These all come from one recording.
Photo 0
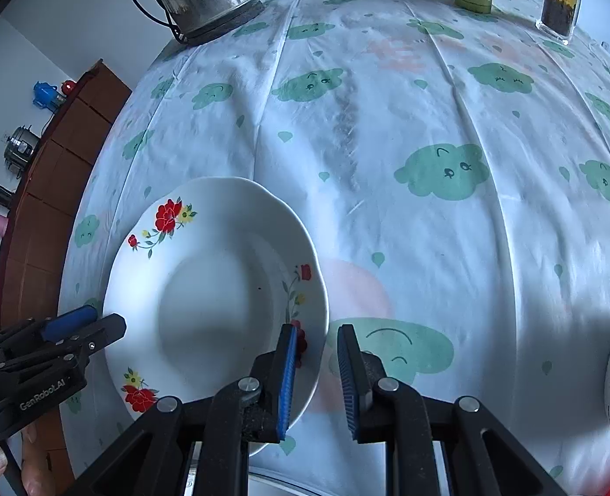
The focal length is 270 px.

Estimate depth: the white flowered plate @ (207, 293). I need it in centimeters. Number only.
17.5
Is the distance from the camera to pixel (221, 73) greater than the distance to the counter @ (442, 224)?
Yep
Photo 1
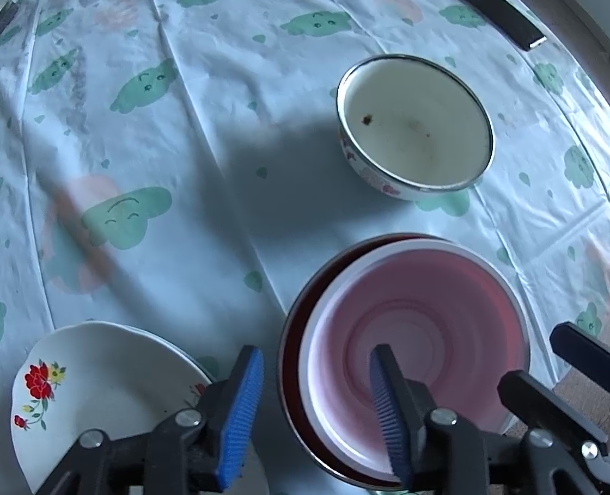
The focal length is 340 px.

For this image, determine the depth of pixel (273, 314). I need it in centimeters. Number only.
20.2
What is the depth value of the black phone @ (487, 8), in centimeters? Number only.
28.8
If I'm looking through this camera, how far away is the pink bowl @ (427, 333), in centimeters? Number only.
17.1
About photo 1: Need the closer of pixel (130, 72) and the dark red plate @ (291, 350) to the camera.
dark red plate @ (291, 350)
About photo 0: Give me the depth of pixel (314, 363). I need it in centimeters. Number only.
11.5
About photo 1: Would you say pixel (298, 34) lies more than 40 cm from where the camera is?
Nope
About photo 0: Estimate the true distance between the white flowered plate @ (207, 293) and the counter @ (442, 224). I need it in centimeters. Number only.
15.9
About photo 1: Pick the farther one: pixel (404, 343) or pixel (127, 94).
pixel (127, 94)
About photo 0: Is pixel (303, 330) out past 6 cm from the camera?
Yep
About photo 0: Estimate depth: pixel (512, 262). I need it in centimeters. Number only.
12.4
